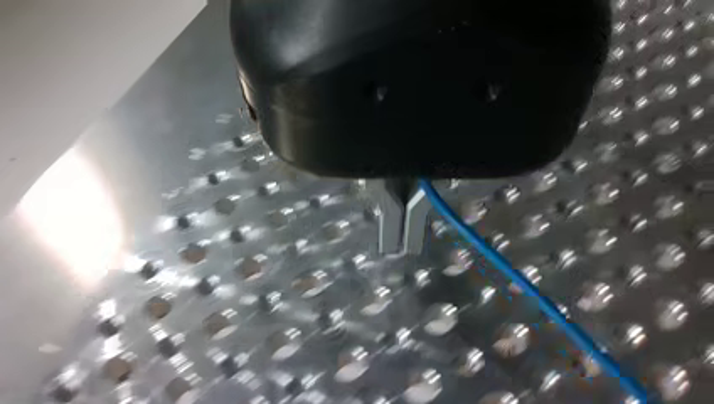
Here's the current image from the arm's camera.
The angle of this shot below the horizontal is 50 deg.
